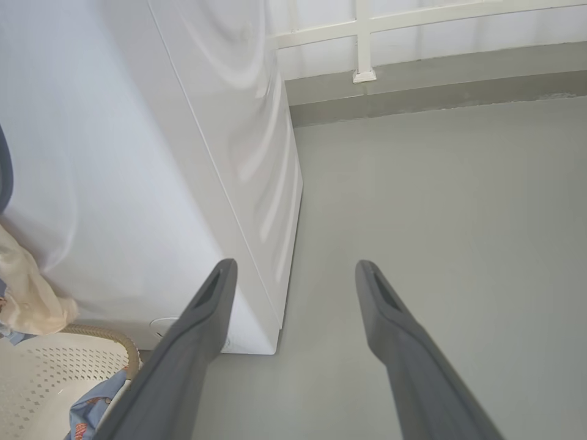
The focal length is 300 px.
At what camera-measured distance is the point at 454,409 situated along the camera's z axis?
56 mm

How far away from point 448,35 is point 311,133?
604 mm

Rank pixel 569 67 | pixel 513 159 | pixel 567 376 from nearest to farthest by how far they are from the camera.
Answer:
pixel 567 376, pixel 513 159, pixel 569 67

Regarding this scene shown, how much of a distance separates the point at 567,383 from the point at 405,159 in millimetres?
554

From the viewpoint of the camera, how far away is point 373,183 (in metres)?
0.724

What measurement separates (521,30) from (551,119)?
44.6cm

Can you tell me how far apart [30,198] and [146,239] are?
0.405 ft

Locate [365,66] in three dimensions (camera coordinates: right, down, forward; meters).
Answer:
(0.226, -0.487, 1.000)

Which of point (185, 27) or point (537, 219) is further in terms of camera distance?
point (537, 219)

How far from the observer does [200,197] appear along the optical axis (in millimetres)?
244

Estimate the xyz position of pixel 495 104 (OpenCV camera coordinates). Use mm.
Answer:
(580, -333, 893)

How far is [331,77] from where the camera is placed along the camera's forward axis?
1.102 metres

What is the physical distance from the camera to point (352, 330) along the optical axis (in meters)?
0.455

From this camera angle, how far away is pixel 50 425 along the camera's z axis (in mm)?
424

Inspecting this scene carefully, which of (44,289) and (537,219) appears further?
(537,219)

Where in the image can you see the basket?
(5, 379)

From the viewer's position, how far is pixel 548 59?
91.2 cm

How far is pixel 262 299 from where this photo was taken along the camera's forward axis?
1.245 feet
